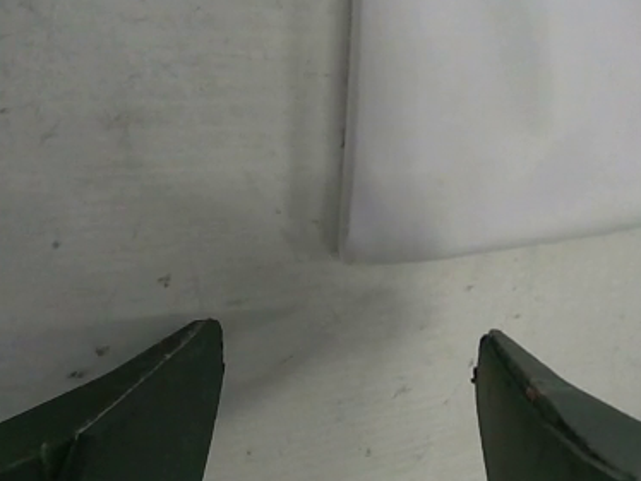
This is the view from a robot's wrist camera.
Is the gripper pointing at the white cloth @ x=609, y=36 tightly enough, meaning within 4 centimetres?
no
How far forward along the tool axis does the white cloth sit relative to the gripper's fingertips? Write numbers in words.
eight centimetres
